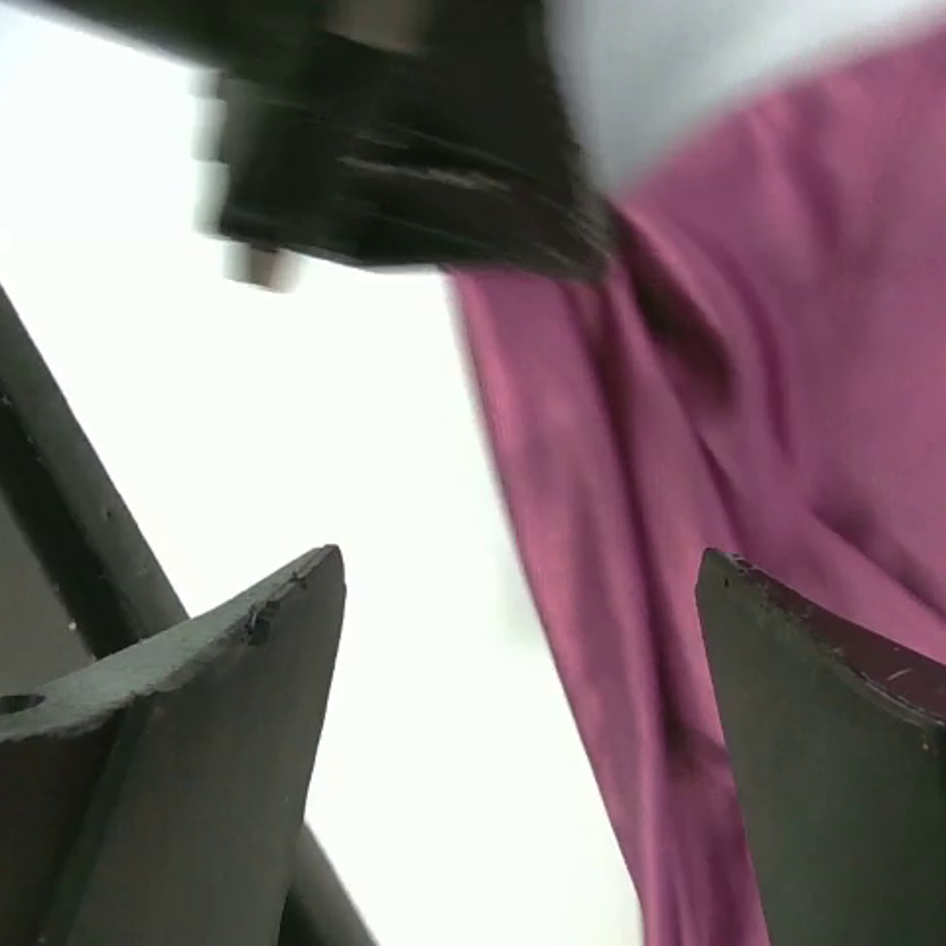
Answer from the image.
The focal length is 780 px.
Question: find the forward offset of the cloth located at [852, 395] from the fingertips along the approach axis
I need it in centimetres.
Answer: about 6.6 centimetres

Question: The cloth located at [852, 395], relative to the gripper: left side or right side?
Answer: right

